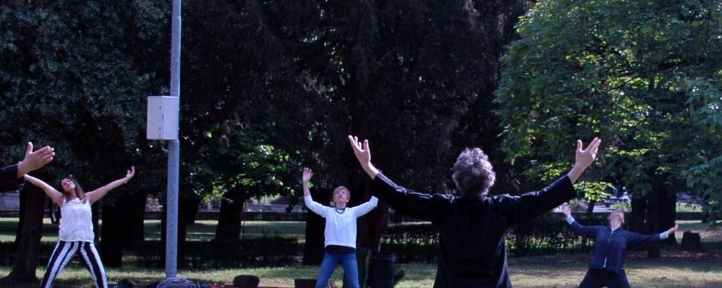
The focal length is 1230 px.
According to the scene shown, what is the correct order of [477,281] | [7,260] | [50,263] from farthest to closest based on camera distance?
1. [7,260]
2. [50,263]
3. [477,281]

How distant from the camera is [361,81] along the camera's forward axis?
26.7 meters

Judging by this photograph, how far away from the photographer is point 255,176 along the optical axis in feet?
122

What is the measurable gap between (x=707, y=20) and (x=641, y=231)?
23.6 meters

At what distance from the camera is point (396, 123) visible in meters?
26.8

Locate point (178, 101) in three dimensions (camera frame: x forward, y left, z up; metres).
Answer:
(20.06, 2.92, 0.67)

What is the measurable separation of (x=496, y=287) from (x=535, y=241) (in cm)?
3560

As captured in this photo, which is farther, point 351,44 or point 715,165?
point 351,44

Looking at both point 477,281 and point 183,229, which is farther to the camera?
point 183,229

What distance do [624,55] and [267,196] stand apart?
1935cm

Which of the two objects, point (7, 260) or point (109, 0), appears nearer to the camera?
point (109, 0)

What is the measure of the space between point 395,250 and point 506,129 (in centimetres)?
1538

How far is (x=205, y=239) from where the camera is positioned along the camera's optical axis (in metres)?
45.0

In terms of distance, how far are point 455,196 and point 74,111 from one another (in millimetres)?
19302

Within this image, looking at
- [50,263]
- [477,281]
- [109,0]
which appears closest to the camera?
[477,281]

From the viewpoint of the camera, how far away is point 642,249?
41.2 m

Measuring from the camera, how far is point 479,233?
7.62m

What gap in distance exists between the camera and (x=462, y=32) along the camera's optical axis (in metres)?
26.0

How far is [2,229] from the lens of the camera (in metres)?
58.9

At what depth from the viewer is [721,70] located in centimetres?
1974

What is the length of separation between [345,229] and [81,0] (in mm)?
11386

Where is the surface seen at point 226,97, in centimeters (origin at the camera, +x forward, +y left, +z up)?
(2850, 307, 105)

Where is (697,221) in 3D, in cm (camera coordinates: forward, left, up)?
(7270, -2014, -466)
